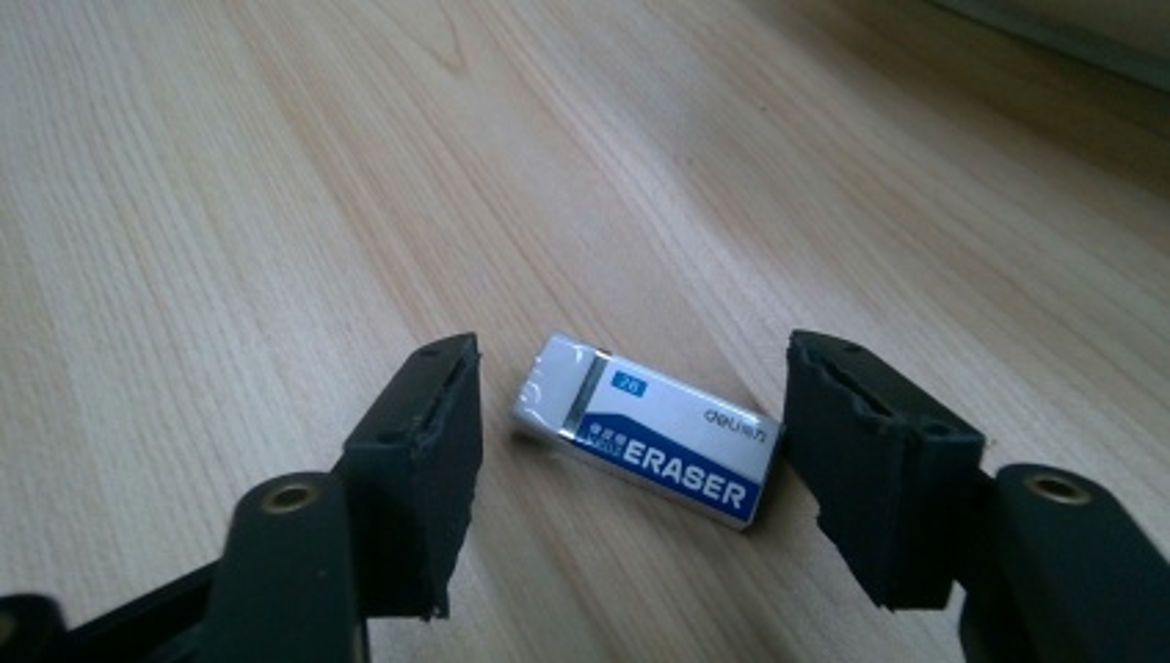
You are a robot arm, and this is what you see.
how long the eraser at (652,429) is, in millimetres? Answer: About 43mm
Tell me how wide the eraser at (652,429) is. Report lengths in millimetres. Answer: About 19mm
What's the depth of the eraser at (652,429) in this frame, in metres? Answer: About 0.101m
